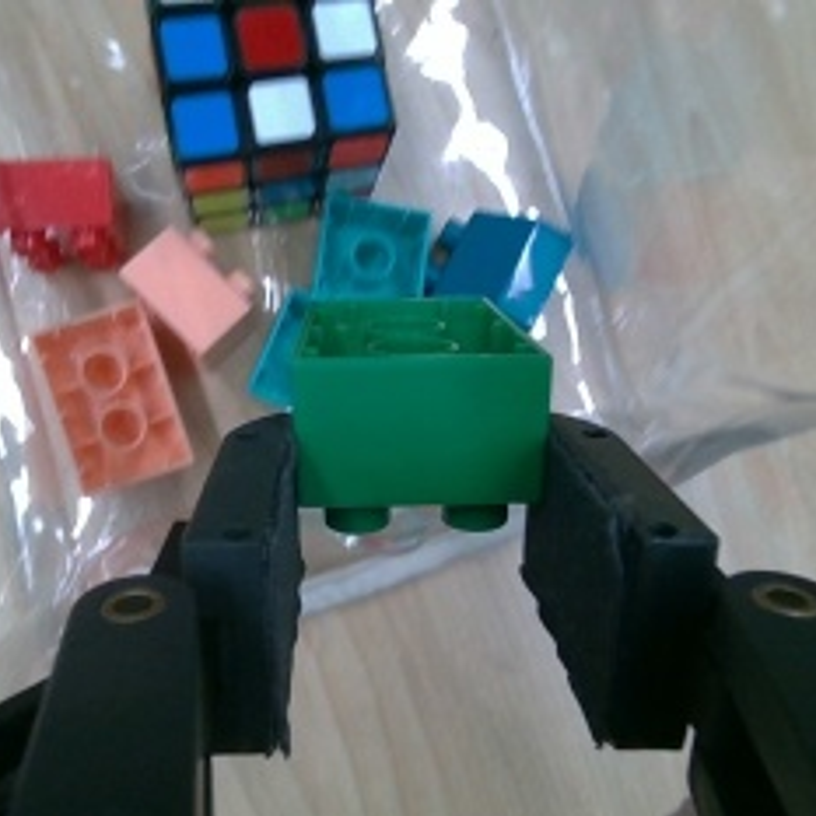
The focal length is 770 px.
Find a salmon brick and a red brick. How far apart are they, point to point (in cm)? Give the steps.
Salmon brick: pixel (110, 397), depth ~ 20.8 cm
Red brick: pixel (57, 211), depth ~ 19.9 cm
Offset across the image ~ 5.0 cm
Depth offset = 20.8 - 19.9 = 0.9 cm
Distance = sqrt(offset across the image**2 + depth offset**2) = sqrt(5.0**2 + 0.9**2) = 5.1 cm
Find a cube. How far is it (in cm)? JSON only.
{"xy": [271, 96], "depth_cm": 18.2}
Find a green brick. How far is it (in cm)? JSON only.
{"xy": [418, 408], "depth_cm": 9.2}
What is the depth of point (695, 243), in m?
0.26
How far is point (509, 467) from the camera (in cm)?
9.4
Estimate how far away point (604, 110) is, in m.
0.26
